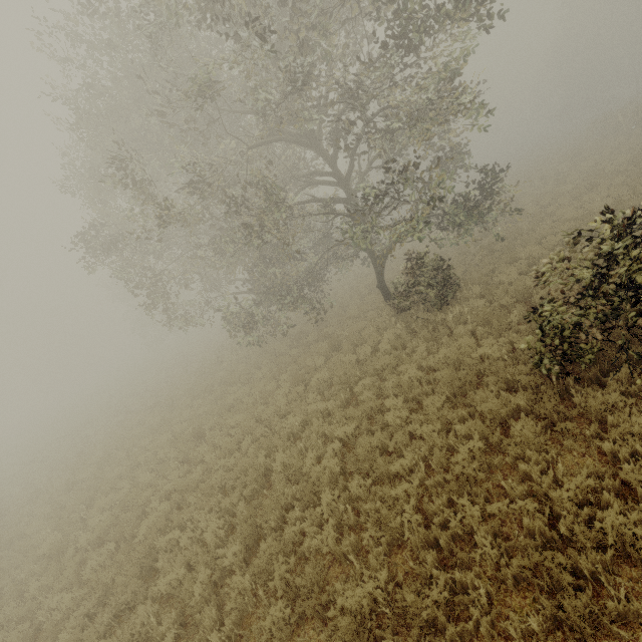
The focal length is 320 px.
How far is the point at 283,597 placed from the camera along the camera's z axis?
5.06 metres

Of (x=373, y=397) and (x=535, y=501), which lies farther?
(x=373, y=397)

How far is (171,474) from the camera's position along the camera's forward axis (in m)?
10.7

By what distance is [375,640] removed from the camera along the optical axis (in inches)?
170

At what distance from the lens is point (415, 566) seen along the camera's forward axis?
14.6ft

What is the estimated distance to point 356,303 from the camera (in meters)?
18.4

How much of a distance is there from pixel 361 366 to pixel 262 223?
652cm

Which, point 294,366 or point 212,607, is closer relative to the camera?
point 212,607

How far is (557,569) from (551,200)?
1898cm

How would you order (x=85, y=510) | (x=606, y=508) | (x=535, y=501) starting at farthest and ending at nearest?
(x=85, y=510), (x=535, y=501), (x=606, y=508)

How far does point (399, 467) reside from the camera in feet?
20.2

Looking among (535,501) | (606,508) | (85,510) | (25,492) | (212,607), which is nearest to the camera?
(606,508)

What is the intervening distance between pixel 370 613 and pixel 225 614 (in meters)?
2.56

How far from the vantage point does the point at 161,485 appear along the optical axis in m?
10.4

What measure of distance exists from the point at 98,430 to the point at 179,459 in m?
13.1

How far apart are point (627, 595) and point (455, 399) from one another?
14.0 feet

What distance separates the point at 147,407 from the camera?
20.5m

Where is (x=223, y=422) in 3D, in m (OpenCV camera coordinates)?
(-3.80, 3.95, 12.46)

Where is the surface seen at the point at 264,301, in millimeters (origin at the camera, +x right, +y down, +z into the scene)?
(-3231, -1115, 18297)

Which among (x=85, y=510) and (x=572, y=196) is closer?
(x=85, y=510)

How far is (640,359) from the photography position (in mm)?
5902

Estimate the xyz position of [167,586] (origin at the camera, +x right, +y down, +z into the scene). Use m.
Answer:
(-3.00, 5.17, 6.25)
